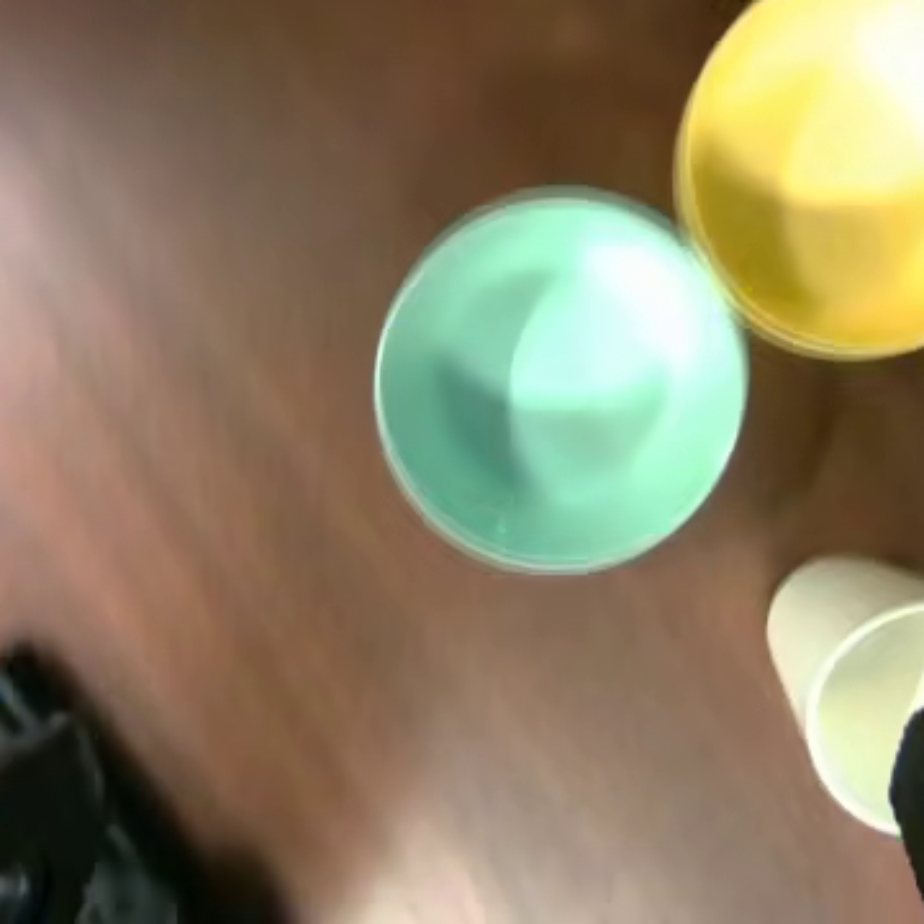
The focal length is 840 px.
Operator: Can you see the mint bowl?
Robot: yes
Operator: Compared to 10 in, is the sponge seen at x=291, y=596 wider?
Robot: not visible
